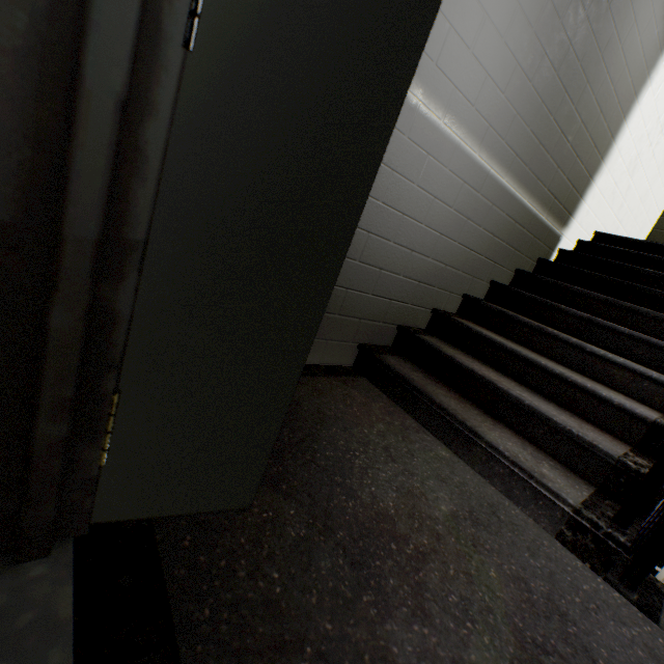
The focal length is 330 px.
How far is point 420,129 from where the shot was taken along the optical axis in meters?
1.73

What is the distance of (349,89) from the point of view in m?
0.59

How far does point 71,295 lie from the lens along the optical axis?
493 mm

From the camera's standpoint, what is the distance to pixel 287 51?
53cm

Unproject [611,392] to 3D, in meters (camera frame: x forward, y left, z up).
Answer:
(1.77, -1.49, -0.32)

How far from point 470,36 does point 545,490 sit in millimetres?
2131

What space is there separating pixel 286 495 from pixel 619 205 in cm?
456

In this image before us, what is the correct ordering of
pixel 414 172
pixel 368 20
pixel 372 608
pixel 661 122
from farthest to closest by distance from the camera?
pixel 661 122 → pixel 414 172 → pixel 372 608 → pixel 368 20

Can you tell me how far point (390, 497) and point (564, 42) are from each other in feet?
9.18

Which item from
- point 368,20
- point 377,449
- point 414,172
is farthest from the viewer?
point 414,172

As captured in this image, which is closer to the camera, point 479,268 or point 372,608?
point 372,608

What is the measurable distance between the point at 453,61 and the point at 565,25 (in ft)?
3.19

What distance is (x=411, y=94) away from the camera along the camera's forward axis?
5.29 feet

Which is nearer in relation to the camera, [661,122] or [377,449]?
[377,449]

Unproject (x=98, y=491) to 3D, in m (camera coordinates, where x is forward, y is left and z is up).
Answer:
(0.71, 0.50, -0.34)

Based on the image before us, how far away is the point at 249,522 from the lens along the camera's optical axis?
89cm

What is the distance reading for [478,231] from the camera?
7.85 ft

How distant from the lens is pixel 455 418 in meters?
1.63

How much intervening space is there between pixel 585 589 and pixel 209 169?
1.64m

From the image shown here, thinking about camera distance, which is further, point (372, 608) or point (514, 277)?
point (514, 277)

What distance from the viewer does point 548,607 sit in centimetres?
99

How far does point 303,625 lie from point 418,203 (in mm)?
1940

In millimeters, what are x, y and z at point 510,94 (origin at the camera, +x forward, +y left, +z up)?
(1979, -1067, 1413)
